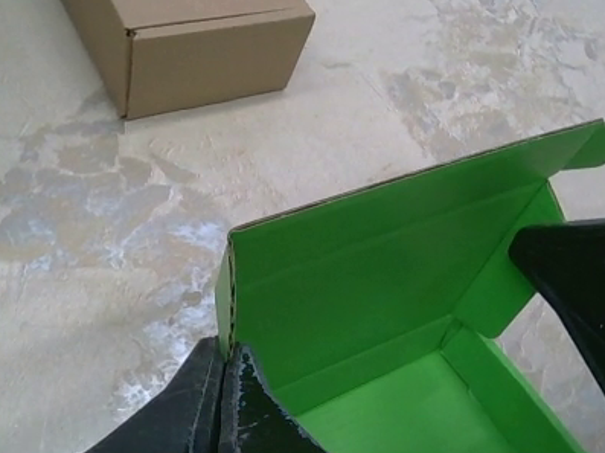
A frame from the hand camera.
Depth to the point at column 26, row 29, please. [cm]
29.5 centimeters

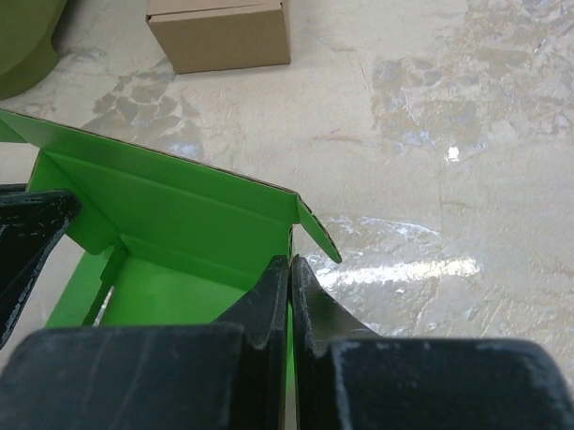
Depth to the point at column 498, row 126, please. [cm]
24.9 centimeters

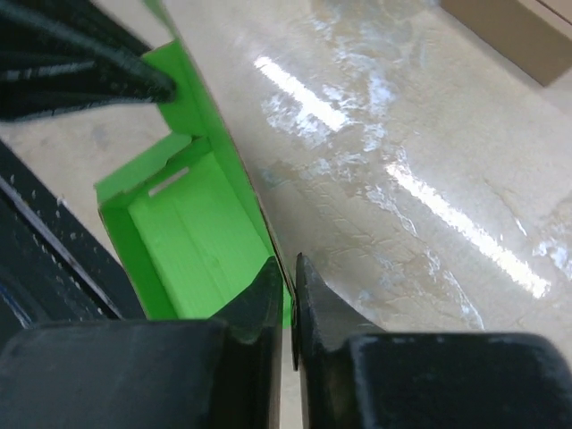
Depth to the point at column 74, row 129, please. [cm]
31.2 centimeters

